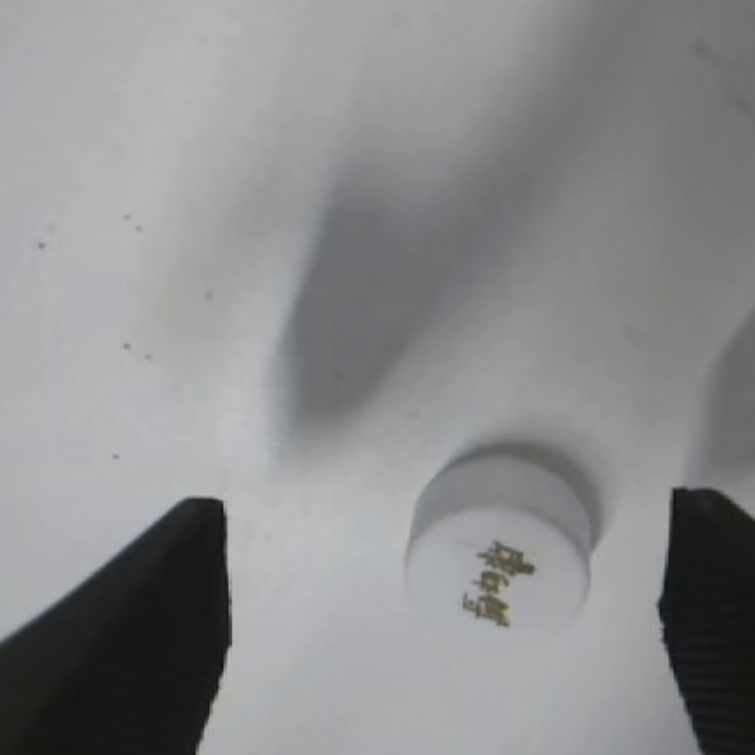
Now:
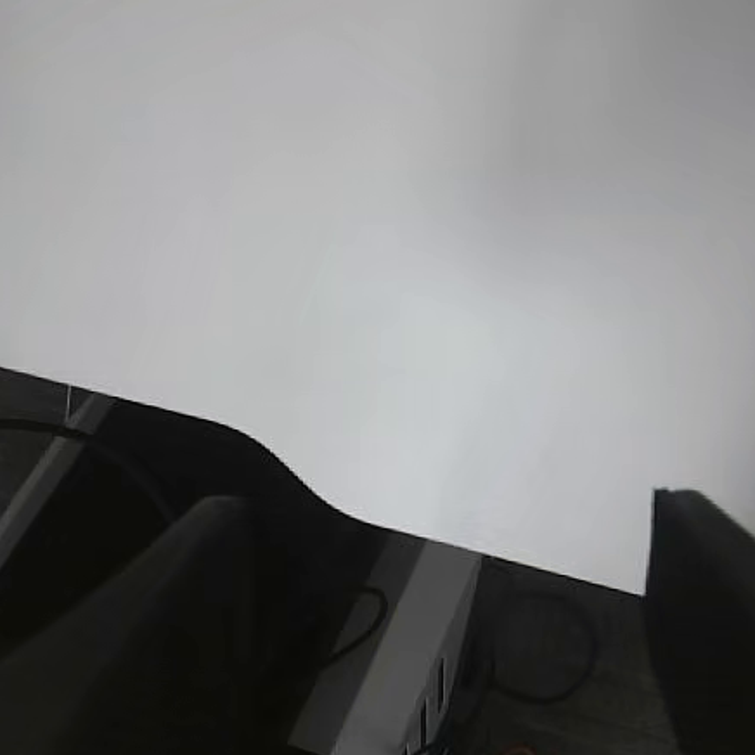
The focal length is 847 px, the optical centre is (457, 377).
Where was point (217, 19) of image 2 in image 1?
out of view
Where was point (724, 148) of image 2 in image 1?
out of view
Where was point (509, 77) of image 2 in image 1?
[310, 689]
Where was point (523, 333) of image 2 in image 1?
out of view
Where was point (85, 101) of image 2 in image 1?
out of view
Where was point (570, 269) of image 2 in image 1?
out of view
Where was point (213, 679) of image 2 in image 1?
on the gripper
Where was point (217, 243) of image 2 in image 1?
out of view
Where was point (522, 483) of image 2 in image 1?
out of view
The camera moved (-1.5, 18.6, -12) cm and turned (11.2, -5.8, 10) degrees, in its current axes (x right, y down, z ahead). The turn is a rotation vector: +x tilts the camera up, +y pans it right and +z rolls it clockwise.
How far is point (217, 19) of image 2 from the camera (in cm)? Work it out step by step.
In image 1: out of view, so can't triangulate
Depth by eye ~ 27.8 cm
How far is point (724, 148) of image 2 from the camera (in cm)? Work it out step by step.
In image 1: out of view, so can't triangulate
Depth by eye ~ 26.4 cm
